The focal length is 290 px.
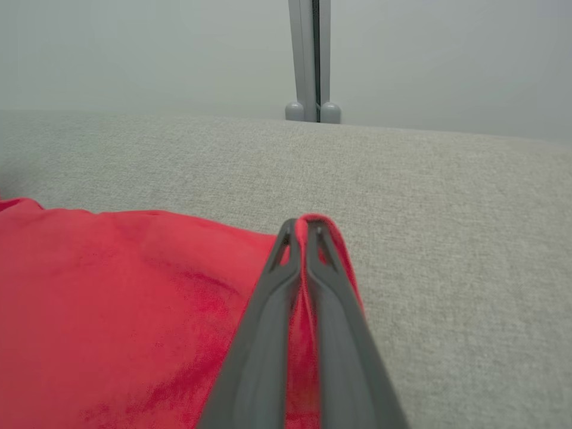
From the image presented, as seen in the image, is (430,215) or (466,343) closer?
(466,343)

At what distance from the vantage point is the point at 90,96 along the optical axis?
0.710 m

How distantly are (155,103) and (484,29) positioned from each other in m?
0.640

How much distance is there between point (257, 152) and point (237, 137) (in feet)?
0.123

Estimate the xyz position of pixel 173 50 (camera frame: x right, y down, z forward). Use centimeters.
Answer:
(-21.4, -31.2, 56.1)

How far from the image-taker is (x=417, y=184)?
201mm

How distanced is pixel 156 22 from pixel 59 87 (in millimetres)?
367

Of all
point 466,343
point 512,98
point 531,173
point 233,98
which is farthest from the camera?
point 233,98

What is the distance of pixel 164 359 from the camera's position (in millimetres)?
128

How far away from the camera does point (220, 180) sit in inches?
8.71

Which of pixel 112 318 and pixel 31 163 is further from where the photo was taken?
pixel 31 163

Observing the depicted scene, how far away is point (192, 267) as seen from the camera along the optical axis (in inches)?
5.91

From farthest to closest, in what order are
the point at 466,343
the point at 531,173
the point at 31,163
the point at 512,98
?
1. the point at 512,98
2. the point at 31,163
3. the point at 531,173
4. the point at 466,343

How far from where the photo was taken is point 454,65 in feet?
1.434

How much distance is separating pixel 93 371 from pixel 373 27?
1.708 feet

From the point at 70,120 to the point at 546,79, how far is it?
25.82 inches

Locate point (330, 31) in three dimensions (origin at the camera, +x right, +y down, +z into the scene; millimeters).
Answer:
(72, -297, 461)

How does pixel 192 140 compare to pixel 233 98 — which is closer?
pixel 192 140

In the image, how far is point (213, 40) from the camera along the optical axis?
52.4 cm

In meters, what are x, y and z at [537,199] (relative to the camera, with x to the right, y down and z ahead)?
(0.169, -0.010, 0.181)

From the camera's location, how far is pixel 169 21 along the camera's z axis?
52.1 centimetres

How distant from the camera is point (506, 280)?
0.467 feet

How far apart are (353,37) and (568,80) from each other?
1.115 ft
